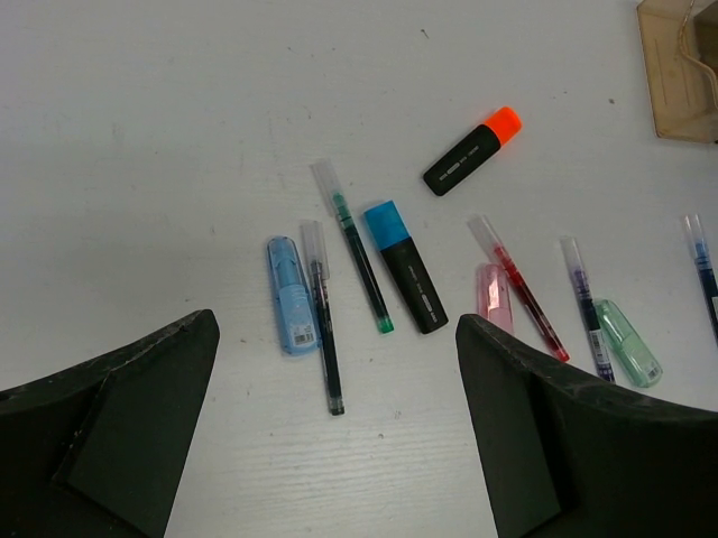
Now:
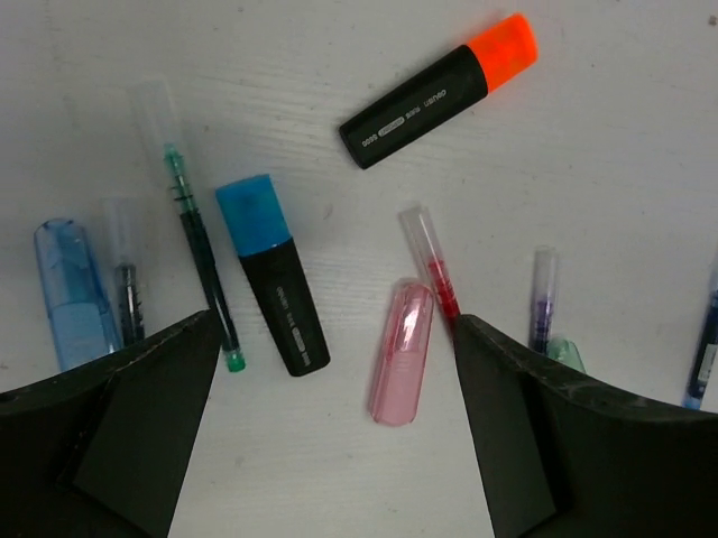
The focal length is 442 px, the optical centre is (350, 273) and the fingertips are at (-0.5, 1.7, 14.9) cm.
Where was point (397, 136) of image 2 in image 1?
[457, 174]
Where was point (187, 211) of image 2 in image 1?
[349, 226]
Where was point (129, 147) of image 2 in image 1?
[313, 196]
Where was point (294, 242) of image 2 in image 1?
[412, 239]
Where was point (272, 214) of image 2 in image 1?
[396, 222]
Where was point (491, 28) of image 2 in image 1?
[493, 115]
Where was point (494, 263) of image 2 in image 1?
[535, 249]
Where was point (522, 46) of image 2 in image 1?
[512, 121]
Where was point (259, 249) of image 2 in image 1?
[391, 243]
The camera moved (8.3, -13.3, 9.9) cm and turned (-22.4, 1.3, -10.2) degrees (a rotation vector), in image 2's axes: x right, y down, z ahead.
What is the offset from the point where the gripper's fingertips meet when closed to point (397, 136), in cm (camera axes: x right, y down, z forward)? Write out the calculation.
Match in image 1: (457, 174)
Lens distortion: small
Without the rotation = (457, 174) rotated by (22.4, -1.3, 10.2) degrees = (500, -9)
Parallax in y = -9 − 136 = -145 px
Pixels from centre = -9 − 273 = -282 px
Depth = (focal length × move down − pixels from centre × move ahead) ÷ parallax = (442 × (-13.3) − (-282) × 9.9) ÷ (-145) = (-5878.6 − (-2791.8)) ÷ (-145) = -3086.8 ÷ (-145) = 21.3 cm
Right of the camera = (x − centre x) × depth ÷ focal length = (397 − 350) × 21.3 ÷ 442 = 2.3 cm
Down from the camera = (y − centre y) × depth ÷ focal length = (136 − 273) × 21.3 ÷ 442 = -6.6 cm
Offset = (right, down, depth) − fingertips = (2.3, -6.6, 21.3) − (-0.5, 1.7, 14.9) = (2.8, -8.3, 6.4) cm
Between the fingers? no
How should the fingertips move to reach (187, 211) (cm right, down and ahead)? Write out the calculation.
Match in image 1: (349, 226)
Lens distortion: small
Without the rotation = (349, 226) rotated by (22.4, -1.3, 10.2) degrees = (364, 34)
Parallax in x = 364 − 187 = 177 px
Pixels from centre = 364 − 350 = 14 px
Depth = (focal length × move right − pixels from centre × move ahead) ÷ parallax = (442 × 8.3 − 14 × 9.9) ÷ 177 = (3668.6 − 138.6) ÷ 177 = 3530 ÷ 177 = 19.9 cm
Right of the camera = (x − centre x) × depth ÷ focal length = (187 − 350) × 19.9 ÷ 442 = -7.3 cm
Down from the camera = (y − centre y) × depth ÷ focal length = (211 − 273) × 19.9 ÷ 442 = -2.8 cm
Offset = (right, down, depth) − fingertips = (-7.3, -2.8, 19.9) − (-0.5, 1.7, 14.9) = (-6.8, -4.5, 5.0) cm
Between the fingers? no
